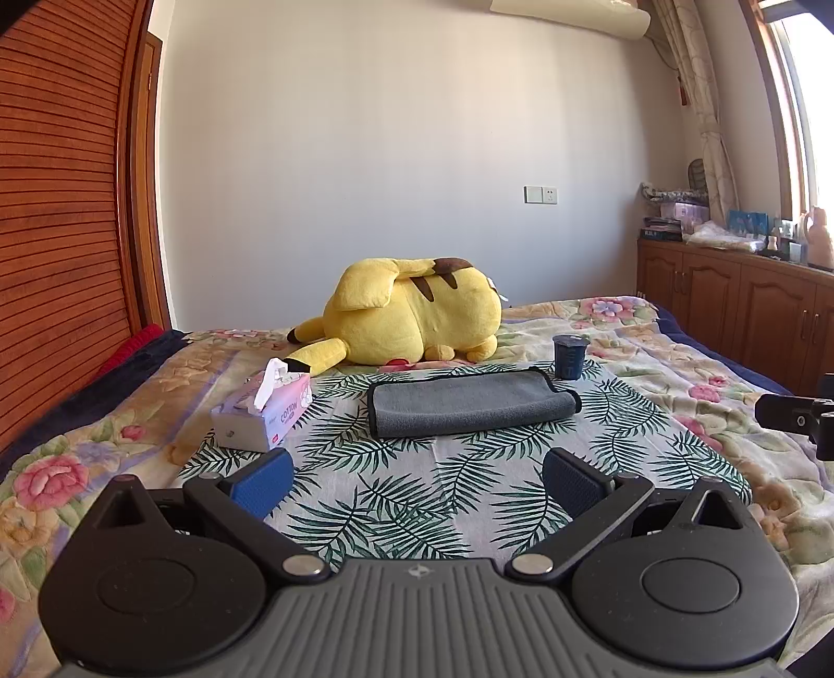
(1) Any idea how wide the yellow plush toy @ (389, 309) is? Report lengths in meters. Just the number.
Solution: 0.215
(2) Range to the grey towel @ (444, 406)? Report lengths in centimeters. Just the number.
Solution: 55.8
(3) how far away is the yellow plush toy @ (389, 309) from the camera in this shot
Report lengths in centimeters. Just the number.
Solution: 78.2
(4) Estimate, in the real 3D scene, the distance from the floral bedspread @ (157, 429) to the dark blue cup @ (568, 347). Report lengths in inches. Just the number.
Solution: 27.7
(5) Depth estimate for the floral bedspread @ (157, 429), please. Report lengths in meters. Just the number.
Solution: 0.516
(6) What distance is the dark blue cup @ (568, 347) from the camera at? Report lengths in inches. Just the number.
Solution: 25.1
